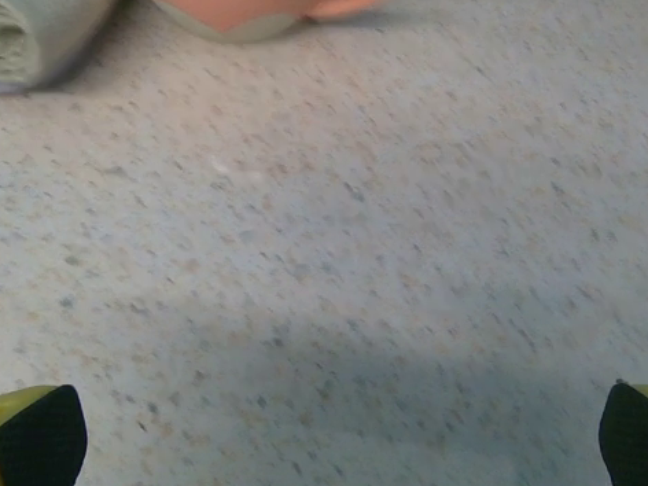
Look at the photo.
The folded cloth at [2, 2] appears at a camera distance of 0.20 metres.
In camera coordinates, pixel [118, 335] has a depth of 0.18 metres.
The range from the camera to pixel [345, 257] is 0.20 metres.
Depth-wise, of pixel [636, 431] and pixel [190, 78], the nearer is pixel [636, 431].
